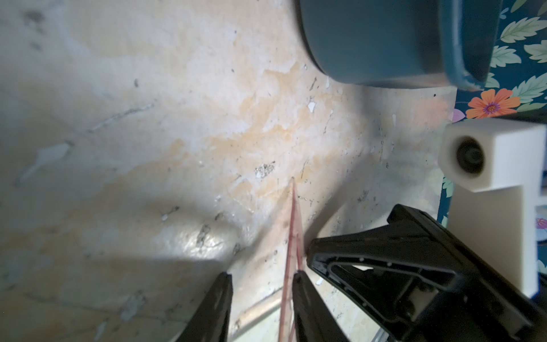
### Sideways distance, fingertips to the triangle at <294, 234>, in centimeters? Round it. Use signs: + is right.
2

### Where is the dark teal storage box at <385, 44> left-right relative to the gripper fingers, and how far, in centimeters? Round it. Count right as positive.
5

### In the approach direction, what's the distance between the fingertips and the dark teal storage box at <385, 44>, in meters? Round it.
0.03

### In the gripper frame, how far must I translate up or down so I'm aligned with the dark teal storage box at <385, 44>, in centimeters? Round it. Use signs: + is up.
10

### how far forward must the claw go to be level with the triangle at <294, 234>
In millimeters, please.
24

